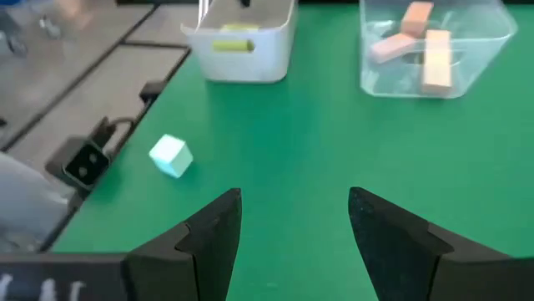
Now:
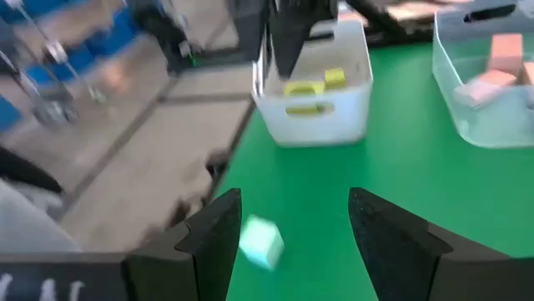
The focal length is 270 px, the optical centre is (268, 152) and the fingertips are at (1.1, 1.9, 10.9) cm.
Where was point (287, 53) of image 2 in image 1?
out of view
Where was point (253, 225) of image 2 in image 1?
[163, 140]
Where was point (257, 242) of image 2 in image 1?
[165, 154]
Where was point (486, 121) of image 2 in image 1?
[384, 75]
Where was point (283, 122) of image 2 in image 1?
[210, 55]
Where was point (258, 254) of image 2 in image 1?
[165, 164]
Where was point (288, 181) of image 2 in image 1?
[210, 110]
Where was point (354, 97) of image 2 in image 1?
[273, 37]
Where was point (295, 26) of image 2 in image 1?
out of view
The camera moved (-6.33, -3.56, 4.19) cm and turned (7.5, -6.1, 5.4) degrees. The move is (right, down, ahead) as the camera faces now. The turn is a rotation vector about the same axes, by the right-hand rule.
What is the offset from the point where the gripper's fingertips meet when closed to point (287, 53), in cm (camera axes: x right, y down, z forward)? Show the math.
Match in image 1: out of view, so can't triangulate
Depth ≈ 26.8 cm
Right of the camera = (x - centre x) · depth / focal length = (287 - 268) · 26.8 / 270 = 1.9 cm
Down from the camera = (y - centre y) · depth / focal length = (53 - 152) · 26.8 / 270 = -9.8 cm
From the fingertips = (right, down, depth) - fingertips = (1.9, -9.8, 26.8) - (1.1, 1.9, 10.9) = (0.8, -11.7, 15.9) cm
Between the fingers? no
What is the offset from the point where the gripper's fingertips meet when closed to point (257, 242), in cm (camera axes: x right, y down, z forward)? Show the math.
Match in image 1: (165, 154)
Lens distortion: small
Without the rotation = (165, 154) rotated by (-7.5, 6.1, -5.4) degrees = (198, 197)
Parallax in x = 198 - 257 = -59 px
Pixels from centre = 198 - 268 = -70 px
Depth = (focal length · move right - pixels from centre · move ahead) / parallax = (270 · (-6.33) - (-70) · 4.19) / (-59) = (-1709.1 - (-293.3)) / (-59) = -1415.8 / (-59) = 24.0 cm
Right of the camera = (x - centre x) · depth / focal length = (257 - 268) · 24.0 / 270 = -1.0 cm
Down from the camera = (y - centre y) · depth / focal length = (242 - 152) · 24.0 / 270 = 8.0 cm
From the fingertips = (right, down, depth) - fingertips = (-1.0, 8.0, 24.0) - (1.1, 1.9, 10.9) = (-2.1, 6.1, 13.1) cm
Between the fingers? no
